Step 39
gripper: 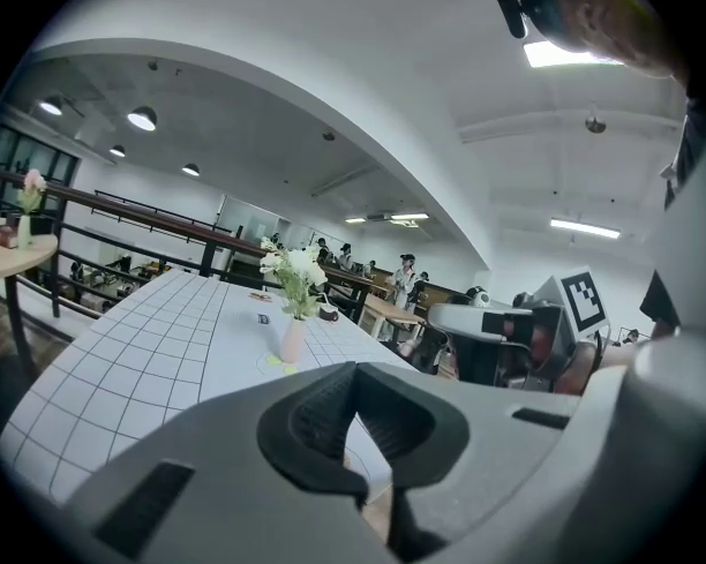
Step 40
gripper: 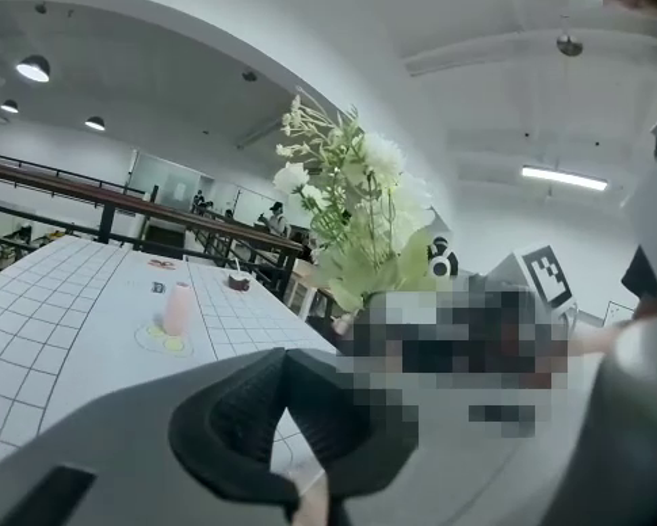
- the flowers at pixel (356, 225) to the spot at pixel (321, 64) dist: 6.0 feet
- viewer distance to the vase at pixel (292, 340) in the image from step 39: 1.4 feet
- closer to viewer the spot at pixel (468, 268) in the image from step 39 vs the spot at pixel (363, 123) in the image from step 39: the spot at pixel (363, 123) in the image from step 39
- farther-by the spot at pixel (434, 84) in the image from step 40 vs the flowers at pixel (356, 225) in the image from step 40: 6.0 feet
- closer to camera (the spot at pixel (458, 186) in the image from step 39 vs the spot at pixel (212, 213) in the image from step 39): the spot at pixel (458, 186) in the image from step 39
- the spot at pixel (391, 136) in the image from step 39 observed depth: 4.3 feet
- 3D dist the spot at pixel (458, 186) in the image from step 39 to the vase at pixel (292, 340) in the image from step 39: 9.5 feet
